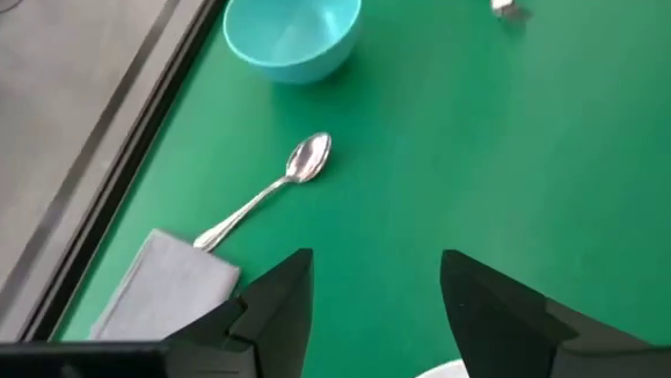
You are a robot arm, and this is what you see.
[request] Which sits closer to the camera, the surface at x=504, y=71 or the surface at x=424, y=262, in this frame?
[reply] the surface at x=424, y=262
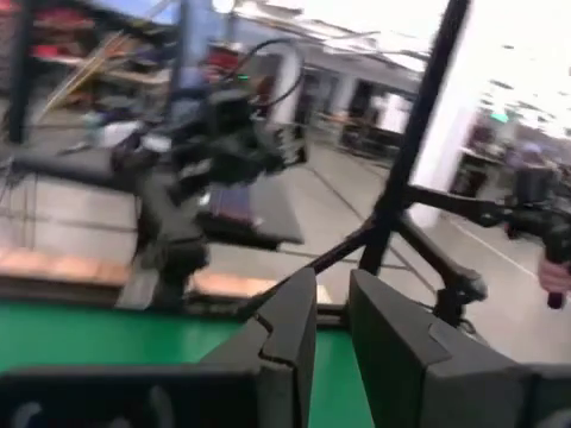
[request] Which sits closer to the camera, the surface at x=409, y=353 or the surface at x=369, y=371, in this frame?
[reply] the surface at x=409, y=353
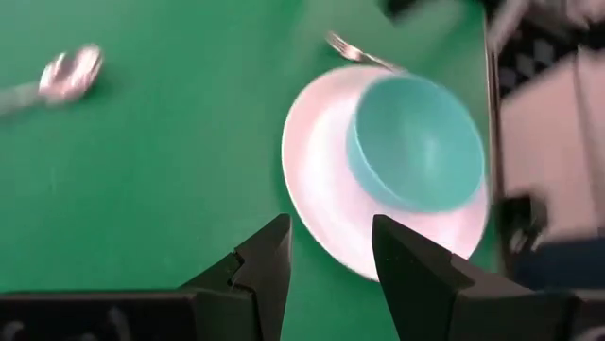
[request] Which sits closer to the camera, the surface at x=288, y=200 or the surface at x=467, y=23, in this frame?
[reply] the surface at x=288, y=200
